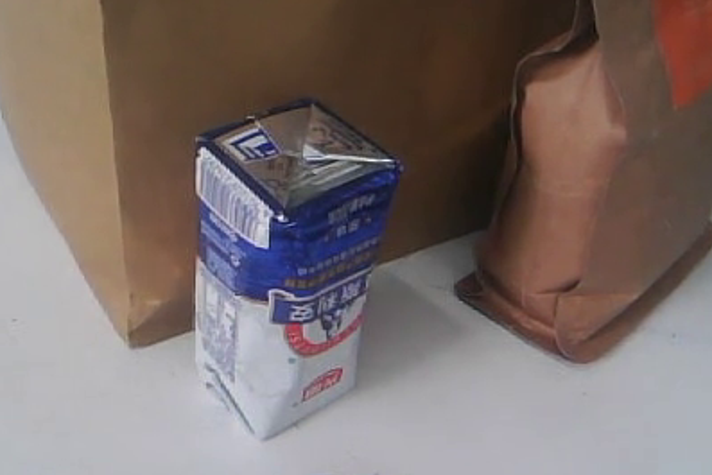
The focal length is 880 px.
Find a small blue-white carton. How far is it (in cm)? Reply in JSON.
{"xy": [291, 267], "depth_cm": 24.6}
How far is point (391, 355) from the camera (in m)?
0.34
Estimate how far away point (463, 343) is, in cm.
34.5
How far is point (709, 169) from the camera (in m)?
0.34
